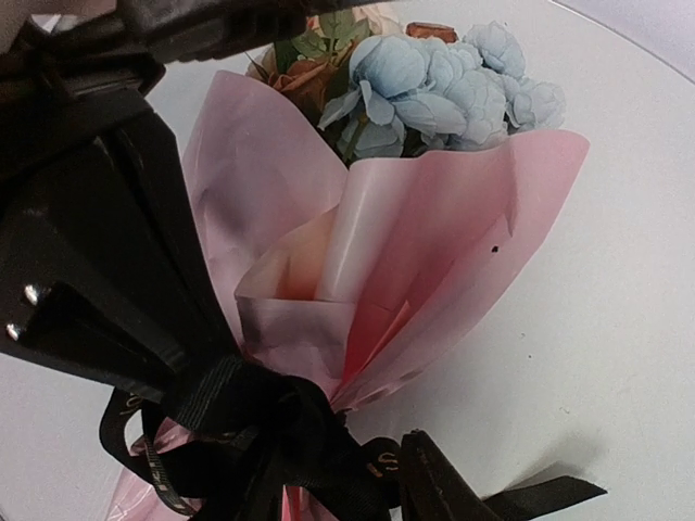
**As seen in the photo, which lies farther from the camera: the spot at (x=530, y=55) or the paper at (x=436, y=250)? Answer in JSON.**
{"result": "spot at (x=530, y=55)"}

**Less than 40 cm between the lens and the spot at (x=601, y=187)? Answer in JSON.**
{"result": true}

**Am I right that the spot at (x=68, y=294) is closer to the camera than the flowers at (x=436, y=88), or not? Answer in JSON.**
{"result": true}

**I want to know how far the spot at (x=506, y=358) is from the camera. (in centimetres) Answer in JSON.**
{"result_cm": 19.0}

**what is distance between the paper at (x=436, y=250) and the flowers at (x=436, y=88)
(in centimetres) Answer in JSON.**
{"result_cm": 8.1}

